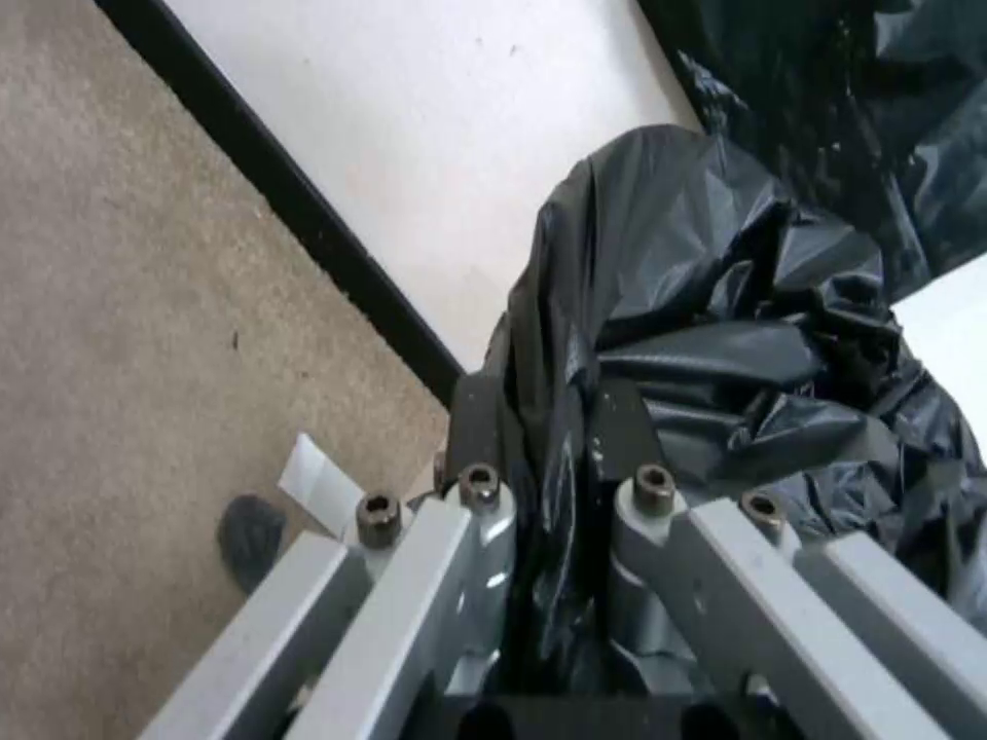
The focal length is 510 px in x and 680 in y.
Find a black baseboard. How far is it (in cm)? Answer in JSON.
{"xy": [283, 188], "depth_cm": 55.0}
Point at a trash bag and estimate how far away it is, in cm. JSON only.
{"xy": [854, 99], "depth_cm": 36.8}
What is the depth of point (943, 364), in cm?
50.7
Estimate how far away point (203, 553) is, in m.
0.385
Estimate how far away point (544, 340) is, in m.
0.115
